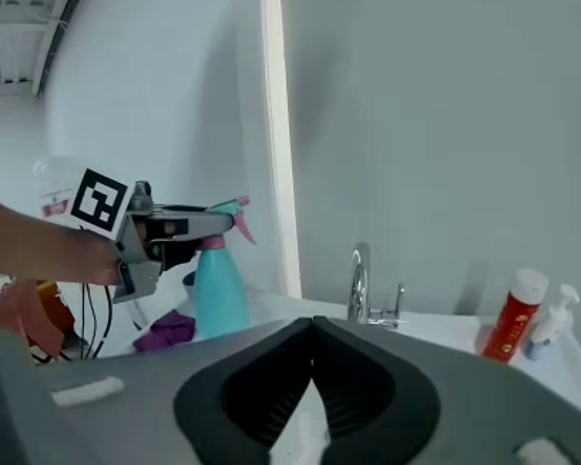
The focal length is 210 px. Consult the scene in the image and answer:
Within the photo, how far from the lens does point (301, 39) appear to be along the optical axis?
1.463ft

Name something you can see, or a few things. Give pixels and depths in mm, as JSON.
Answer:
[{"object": "bottle", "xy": [218, 288], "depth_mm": 290}]

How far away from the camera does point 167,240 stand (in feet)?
0.787

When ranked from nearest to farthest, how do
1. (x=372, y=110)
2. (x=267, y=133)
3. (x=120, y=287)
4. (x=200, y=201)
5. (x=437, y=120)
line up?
(x=120, y=287) < (x=437, y=120) < (x=372, y=110) < (x=267, y=133) < (x=200, y=201)

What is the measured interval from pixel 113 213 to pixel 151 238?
0.054 m

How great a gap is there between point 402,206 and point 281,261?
1.202 feet

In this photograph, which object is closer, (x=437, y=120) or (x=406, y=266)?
(x=437, y=120)

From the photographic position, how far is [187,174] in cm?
58.3

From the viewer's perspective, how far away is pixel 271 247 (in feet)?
1.925

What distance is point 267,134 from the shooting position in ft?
1.687

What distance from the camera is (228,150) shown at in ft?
1.611

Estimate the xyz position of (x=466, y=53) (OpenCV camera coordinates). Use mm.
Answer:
(384, -391, 290)

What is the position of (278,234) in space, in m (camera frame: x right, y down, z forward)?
(-0.034, 0.006, 0.608)

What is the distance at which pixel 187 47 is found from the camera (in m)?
0.448

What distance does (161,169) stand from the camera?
633 mm

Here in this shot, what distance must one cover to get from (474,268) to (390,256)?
228 mm

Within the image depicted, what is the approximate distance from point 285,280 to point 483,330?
0.532 meters
